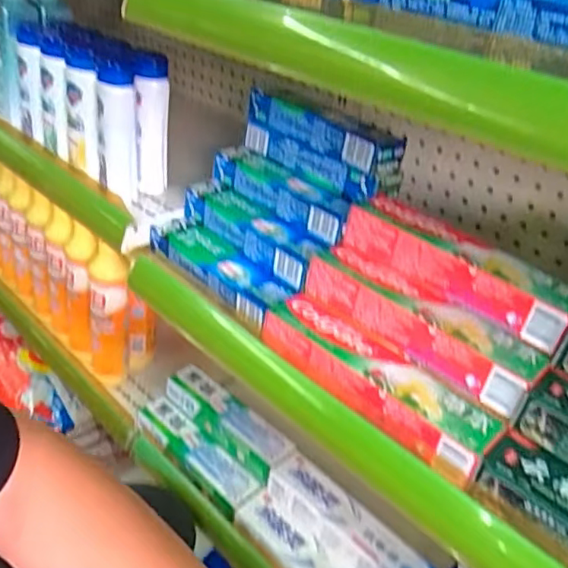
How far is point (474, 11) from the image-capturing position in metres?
0.31

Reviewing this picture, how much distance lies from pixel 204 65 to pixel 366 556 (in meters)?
0.73

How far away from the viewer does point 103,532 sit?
344 millimetres

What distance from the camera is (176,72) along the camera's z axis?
3.192 feet

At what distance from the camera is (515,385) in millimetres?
446

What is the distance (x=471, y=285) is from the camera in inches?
19.18

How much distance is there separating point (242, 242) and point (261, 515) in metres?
0.31

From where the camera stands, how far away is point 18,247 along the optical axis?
0.91 metres

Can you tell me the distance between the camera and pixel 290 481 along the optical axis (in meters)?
0.68

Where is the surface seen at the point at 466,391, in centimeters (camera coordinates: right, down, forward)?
(13.9, 8.2, 46.5)

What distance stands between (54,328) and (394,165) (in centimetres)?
60.4

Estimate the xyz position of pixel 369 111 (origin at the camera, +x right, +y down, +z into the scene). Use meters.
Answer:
(0.101, -0.205, 0.694)

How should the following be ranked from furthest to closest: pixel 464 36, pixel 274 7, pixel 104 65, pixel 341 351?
pixel 104 65 → pixel 341 351 → pixel 274 7 → pixel 464 36

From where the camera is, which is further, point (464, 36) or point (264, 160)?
point (264, 160)

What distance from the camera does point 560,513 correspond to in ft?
1.28

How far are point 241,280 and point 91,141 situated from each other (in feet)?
0.80

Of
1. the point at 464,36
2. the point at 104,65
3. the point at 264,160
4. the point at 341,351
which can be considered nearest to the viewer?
the point at 464,36

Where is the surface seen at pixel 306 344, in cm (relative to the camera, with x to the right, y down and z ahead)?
(1.8, 5.0, 50.2)

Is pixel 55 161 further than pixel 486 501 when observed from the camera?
Yes

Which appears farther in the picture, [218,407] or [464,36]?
[218,407]

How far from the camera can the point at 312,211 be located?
57.3 centimetres

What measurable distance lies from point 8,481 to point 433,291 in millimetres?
356

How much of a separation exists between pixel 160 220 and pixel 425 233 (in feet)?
0.94
